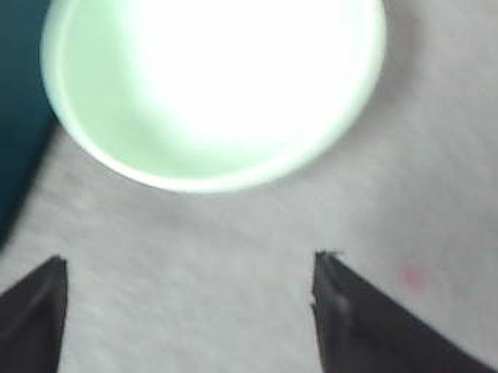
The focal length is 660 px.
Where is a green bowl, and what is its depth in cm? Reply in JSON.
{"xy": [214, 32], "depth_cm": 33.4}
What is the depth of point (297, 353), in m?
0.267
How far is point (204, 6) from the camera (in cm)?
34.0
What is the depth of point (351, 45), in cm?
27.3
